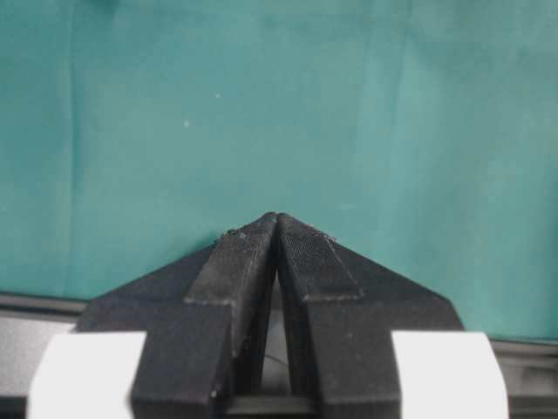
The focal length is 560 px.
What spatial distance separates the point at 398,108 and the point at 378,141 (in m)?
0.025

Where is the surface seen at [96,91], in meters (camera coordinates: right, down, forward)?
(-0.108, -0.071, 0.345)

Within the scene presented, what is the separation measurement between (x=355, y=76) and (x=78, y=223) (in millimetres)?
201

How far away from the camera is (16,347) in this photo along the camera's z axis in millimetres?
344

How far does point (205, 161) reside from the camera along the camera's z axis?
13.99 inches

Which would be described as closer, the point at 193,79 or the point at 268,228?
the point at 268,228

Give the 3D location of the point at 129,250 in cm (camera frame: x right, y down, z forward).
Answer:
(-9.0, 2.9, 35.9)

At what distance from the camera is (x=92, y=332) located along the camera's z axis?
5.5 centimetres

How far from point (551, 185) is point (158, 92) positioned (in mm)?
269

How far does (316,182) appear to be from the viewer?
36.3 centimetres

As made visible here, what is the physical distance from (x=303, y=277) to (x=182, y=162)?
11.52 inches

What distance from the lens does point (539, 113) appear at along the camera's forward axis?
36.9cm

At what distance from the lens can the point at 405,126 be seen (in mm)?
363

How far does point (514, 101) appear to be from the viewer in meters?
0.367

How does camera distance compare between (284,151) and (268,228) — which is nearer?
(268,228)

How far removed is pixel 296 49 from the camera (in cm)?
35.3

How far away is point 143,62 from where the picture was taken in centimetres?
34.6

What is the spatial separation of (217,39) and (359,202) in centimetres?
13.9

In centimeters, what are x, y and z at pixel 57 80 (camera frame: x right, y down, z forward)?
(-13.1, -7.7, 34.3)

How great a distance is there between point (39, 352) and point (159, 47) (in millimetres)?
205
